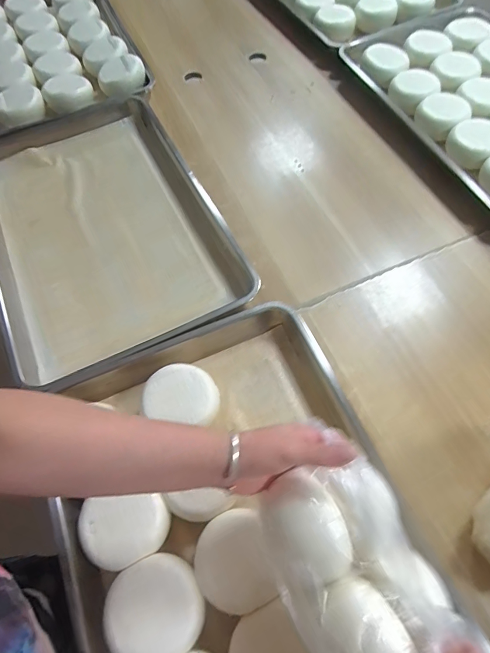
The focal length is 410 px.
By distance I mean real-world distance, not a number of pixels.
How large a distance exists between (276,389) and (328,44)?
0.889 metres

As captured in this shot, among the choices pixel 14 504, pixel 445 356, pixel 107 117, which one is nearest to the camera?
pixel 14 504

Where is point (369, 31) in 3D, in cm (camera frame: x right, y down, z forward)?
(30.3, -72.0, 100.1)

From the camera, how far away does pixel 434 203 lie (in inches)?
30.46

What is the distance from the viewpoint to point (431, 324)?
2.154 ft

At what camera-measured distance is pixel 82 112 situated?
0.941 metres

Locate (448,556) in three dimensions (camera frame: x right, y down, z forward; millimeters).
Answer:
(252, 286, 500)

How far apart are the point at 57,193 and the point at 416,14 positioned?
963mm

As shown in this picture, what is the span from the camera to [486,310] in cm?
65.7

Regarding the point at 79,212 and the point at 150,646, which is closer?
the point at 150,646

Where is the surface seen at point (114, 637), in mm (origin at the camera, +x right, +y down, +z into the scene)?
(-141, 335, 431)

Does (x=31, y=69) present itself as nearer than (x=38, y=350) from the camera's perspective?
No

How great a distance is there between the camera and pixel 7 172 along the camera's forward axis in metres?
0.886

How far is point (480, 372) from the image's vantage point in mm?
611

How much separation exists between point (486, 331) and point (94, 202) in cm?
77.8

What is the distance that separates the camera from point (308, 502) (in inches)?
13.62

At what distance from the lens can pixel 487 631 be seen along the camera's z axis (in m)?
0.465

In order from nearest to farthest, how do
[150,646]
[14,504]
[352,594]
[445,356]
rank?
[352,594], [150,646], [14,504], [445,356]

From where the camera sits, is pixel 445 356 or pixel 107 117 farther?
pixel 107 117

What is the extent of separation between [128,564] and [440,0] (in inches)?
53.91

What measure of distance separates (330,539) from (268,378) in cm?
29.1

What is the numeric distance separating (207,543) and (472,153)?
802mm

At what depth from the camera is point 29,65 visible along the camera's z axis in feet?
3.613
